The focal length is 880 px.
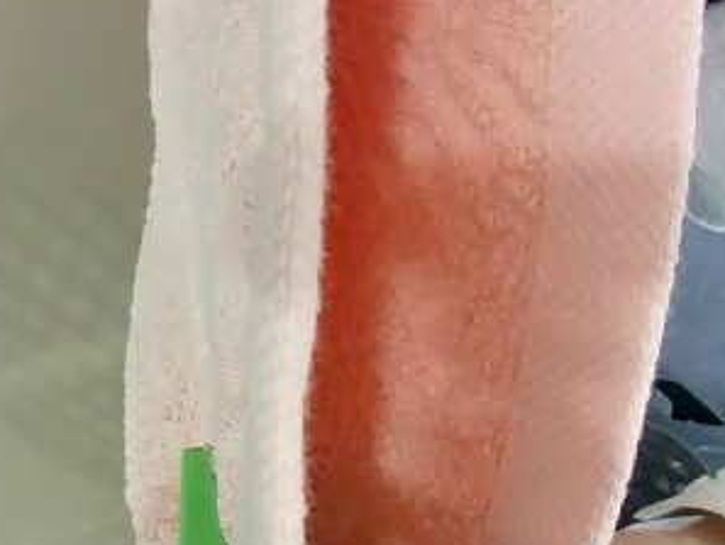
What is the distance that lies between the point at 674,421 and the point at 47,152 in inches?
51.62

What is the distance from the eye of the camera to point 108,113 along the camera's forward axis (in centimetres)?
47.4

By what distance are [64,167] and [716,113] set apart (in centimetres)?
40.6

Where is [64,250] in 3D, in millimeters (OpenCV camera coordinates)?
(-170, -13, 485)

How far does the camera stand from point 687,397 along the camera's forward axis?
1.604 metres

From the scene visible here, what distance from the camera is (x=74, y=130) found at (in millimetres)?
471

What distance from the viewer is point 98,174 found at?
482 millimetres

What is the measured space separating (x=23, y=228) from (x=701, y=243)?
1566mm

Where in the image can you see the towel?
(396, 116)

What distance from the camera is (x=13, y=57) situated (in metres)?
0.450

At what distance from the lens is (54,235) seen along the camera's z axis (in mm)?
481

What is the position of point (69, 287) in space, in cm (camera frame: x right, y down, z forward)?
(-16.9, 0.8, 49.1)

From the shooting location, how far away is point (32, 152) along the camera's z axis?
0.466 meters

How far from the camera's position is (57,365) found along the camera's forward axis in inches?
19.65
